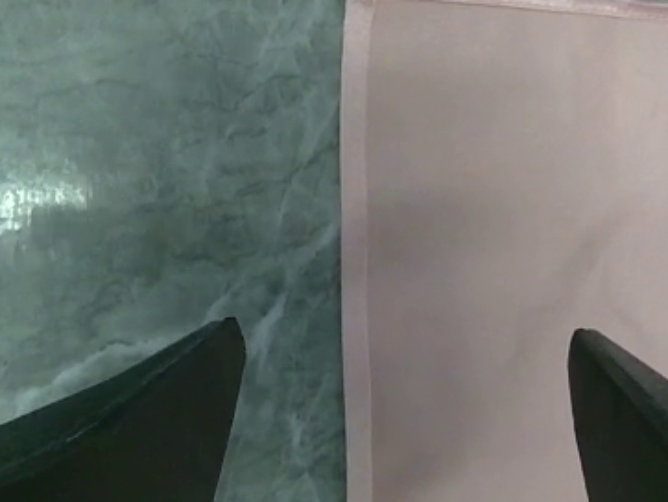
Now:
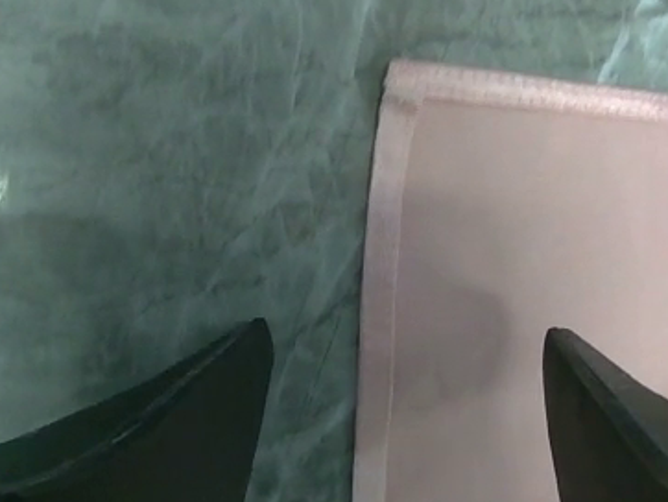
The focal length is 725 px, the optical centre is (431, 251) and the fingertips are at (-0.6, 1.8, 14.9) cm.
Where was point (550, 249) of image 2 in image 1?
[489, 112]
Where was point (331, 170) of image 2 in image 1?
[312, 50]
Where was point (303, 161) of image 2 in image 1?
[290, 43]
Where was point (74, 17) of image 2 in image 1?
out of view
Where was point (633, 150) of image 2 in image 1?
[555, 36]
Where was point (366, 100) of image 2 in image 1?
out of view
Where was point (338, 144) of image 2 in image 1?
[316, 31]
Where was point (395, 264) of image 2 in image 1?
[364, 120]
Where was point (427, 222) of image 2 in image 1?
[387, 88]
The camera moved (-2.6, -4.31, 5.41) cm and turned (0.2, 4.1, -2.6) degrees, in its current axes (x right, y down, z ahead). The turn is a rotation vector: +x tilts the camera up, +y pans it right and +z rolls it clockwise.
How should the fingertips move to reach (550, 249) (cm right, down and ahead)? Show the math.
Same point in image 1: (489, 112)
Lens distortion: small
Without the rotation = (489, 112) rotated by (-0.2, -4.1, 2.6) degrees = (443, 117)
Disparity in y = 117 − 249 = -132 px
Pixels from centre = 117 − 251 = -134 px
Depth = (focal length × move down − pixels from centre × move ahead) ÷ disparity = (725 × (-4.31) − (-134) × 5.41) ÷ (-132) = (-3124.75 − (-724.94)) ÷ (-132) = -2399.81 ÷ (-132) = 18.2 cm
Right of the camera = (x − centre x) × depth ÷ focal length = (550 − 431) × 18.2 ÷ 725 = 3.0 cm
Down from the camera = (y − centre y) × depth ÷ focal length = (249 − 251) × 18.2 ÷ 725 = -0.1 cm
Offset = (right, down, depth) − fingertips = (3.0, -0.1, 18.2) − (-0.6, 1.8, 14.9) = (3.6, -1.9, 3.3) cm
Between the fingers? no
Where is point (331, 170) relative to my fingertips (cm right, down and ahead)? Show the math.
Same point in image 1: (312, 50)
Lens distortion: small
Without the rotation = (312, 50) rotated by (-0.2, -4.1, 2.6) degrees = (268, 43)
Disparity in y = 43 − 170 = -127 px
Pixels from centre = 43 − 251 = -208 px
Depth = (focal length × move down − pixels from centre × move ahead) ÷ disparity = (725 × (-4.31) − (-208) × 5.41) ÷ (-127) = (-3124.75 − (-1125.28)) ÷ (-127) = -1999.47 ÷ (-127) = 15.7 cm
Right of the camera = (x − centre x) × depth ÷ focal length = (331 − 431) × 15.7 ÷ 725 = -2.2 cm
Down from the camera = (y − centre y) × depth ÷ focal length = (170 − 251) × 15.7 ÷ 725 = -1.8 cm
Offset = (right, down, depth) − fingertips = (-2.2, -1.8, 15.7) − (-0.6, 1.8, 14.9) = (-1.6, -3.6, 0.8) cm
Between the fingers? no
